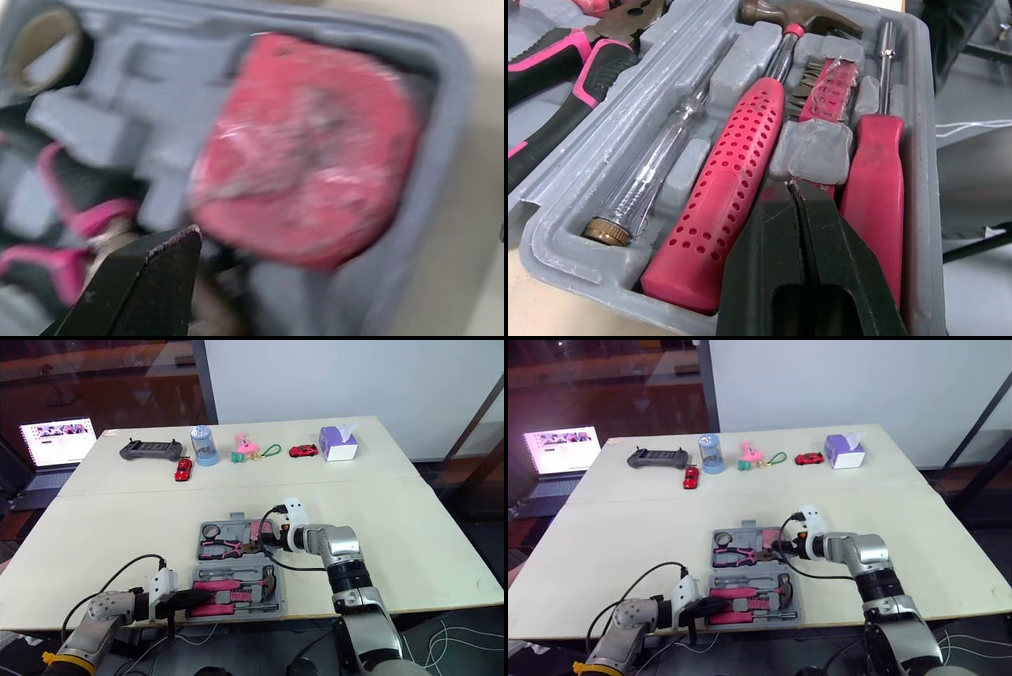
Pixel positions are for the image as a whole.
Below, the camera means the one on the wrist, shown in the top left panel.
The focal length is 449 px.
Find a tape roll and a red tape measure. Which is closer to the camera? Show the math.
Tape roll: at (42, 42), depth ~ 17.9 cm
Red tape measure: at (301, 149), depth ~ 11.0 cm
Compare the depths: 11.0 < 17.9
Closer to the camera: red tape measure
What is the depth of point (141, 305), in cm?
7.0
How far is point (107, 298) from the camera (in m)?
0.066
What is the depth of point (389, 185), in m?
0.101
